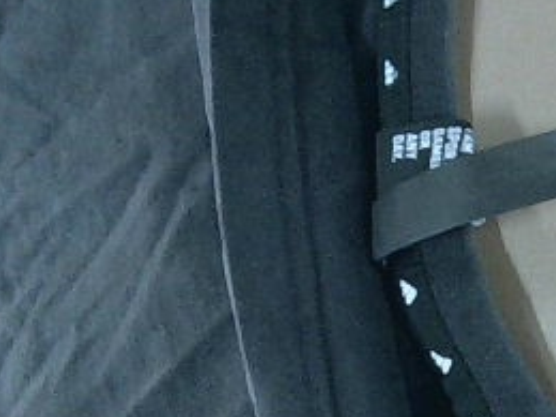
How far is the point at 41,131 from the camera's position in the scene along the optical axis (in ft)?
1.120

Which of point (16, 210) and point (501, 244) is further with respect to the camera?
point (16, 210)

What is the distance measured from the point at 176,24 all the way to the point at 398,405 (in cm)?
14.1

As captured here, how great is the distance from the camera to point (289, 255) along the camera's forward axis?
0.254 metres

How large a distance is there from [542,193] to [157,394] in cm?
13.4

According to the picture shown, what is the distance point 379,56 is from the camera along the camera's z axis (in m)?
0.267

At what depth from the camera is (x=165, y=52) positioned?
0.315 meters

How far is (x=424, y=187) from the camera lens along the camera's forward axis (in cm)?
24.9

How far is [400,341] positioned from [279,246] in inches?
1.58

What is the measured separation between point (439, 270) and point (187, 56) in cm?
11.1

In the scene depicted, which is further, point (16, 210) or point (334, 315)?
point (16, 210)

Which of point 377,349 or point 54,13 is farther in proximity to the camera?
point 54,13

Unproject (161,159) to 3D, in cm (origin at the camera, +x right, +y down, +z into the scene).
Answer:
(-3.5, -1.5, 31.1)

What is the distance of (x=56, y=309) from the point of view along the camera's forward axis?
1.076ft

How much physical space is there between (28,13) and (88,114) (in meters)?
0.048

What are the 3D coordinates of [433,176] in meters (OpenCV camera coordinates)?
(0.039, -0.008, 0.248)

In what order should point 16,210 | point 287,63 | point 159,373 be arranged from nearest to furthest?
point 287,63 < point 159,373 < point 16,210

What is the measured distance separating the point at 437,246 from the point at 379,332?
0.087 feet

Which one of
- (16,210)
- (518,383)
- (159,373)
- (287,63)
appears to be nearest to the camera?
(518,383)

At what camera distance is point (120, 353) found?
310mm

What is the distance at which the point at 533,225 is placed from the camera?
0.233 metres

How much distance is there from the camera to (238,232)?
0.257 metres

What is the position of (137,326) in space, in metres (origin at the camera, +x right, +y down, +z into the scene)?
(-0.043, 0.036, 0.308)
